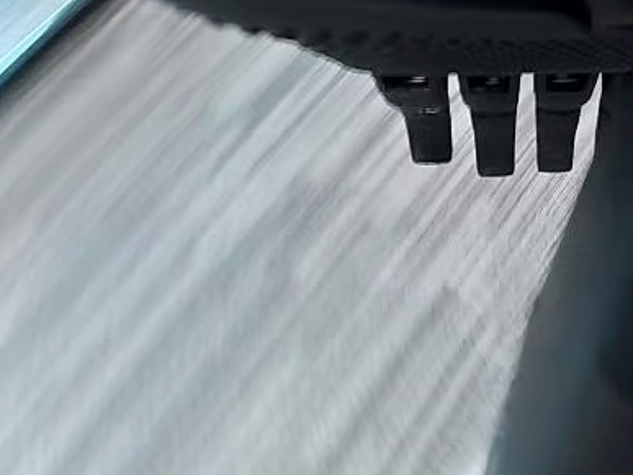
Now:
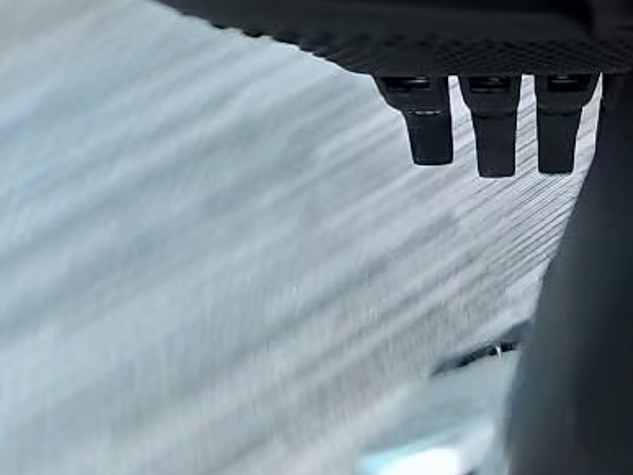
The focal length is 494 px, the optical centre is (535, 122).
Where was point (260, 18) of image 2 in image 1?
on the gripper
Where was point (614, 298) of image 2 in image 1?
on the gripper
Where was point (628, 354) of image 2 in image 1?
on the gripper
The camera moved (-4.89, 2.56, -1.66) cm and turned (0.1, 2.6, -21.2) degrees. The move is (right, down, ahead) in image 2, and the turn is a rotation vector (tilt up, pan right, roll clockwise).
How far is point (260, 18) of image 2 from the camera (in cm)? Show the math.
Match in image 1: it moves with the camera, so can't triangulate
Depth by eye ≈ 6.8 cm
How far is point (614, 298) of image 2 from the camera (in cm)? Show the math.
Match in image 1: it moves with the camera, so can't triangulate
Depth by eye ≈ 8.6 cm
